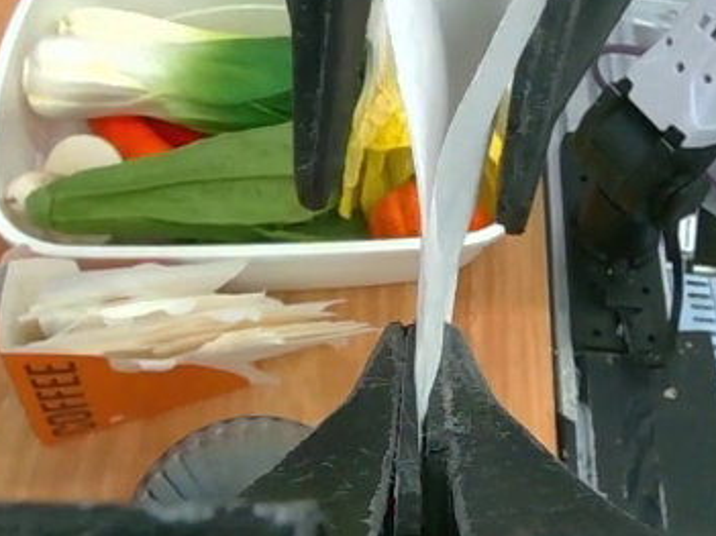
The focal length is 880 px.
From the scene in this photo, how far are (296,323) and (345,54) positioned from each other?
0.377m

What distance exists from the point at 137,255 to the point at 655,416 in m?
0.352

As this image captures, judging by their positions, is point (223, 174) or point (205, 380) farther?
point (223, 174)

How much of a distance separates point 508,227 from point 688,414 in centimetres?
48.4

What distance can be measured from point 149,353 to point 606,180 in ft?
1.000

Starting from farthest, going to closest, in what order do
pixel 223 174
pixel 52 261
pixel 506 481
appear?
pixel 223 174 > pixel 52 261 > pixel 506 481

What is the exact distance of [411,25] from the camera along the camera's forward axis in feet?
0.352

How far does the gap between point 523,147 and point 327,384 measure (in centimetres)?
45.1

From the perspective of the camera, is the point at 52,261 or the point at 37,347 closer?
the point at 37,347

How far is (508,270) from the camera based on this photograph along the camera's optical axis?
648 millimetres

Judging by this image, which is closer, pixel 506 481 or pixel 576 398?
pixel 506 481

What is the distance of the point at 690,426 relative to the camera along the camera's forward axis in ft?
1.913

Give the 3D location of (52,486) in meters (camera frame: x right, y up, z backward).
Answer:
(-0.180, -0.129, -0.542)

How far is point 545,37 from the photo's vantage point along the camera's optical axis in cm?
14.6

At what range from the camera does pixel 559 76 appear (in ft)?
0.493

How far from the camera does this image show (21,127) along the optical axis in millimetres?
624

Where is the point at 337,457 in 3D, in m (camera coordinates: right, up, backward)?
(-0.002, -0.019, -0.090)

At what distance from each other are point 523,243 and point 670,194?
134 millimetres

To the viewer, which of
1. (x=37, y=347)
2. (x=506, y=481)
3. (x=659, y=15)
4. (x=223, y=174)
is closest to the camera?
(x=506, y=481)

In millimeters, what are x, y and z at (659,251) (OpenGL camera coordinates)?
(230, 13, -653)

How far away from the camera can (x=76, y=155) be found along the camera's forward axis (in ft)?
1.992

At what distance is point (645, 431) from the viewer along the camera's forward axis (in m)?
0.580

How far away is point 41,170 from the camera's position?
2.056 feet
